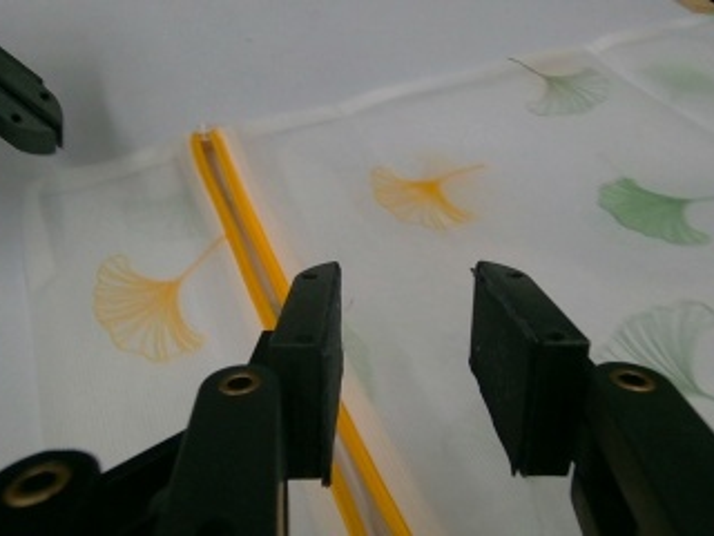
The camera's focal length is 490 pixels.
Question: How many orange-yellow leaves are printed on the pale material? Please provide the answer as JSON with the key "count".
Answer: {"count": 2}

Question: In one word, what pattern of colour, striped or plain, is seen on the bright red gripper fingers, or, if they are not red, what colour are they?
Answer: Black

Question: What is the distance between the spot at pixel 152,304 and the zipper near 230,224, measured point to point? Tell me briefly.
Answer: About 4.9 cm apart.

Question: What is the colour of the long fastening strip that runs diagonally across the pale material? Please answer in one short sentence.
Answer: The fastening strip is yellow-orange.

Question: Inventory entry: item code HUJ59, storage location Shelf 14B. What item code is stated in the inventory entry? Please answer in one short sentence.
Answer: The item code is HUJ59.

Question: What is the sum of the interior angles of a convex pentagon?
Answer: 540 degrees

